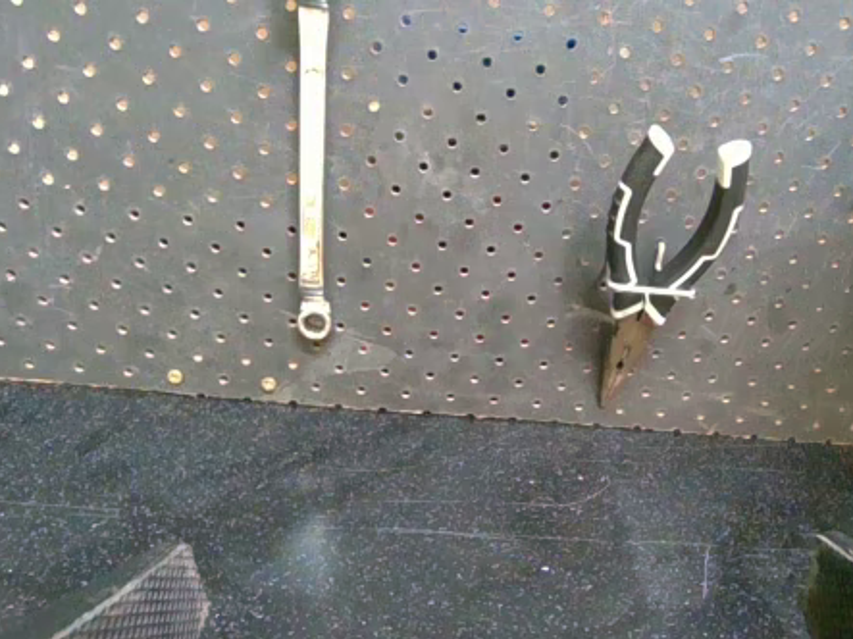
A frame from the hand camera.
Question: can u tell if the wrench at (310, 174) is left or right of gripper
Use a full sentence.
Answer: The wrench at (310, 174) is positioned to the gripper's left.

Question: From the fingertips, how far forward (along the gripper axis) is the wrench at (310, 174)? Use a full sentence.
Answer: The forward distance from the fingertips along the gripper's pointing direction to the wrench at (310, 174) is 23.5 cm.

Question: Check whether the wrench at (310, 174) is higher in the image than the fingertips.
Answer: Yes.

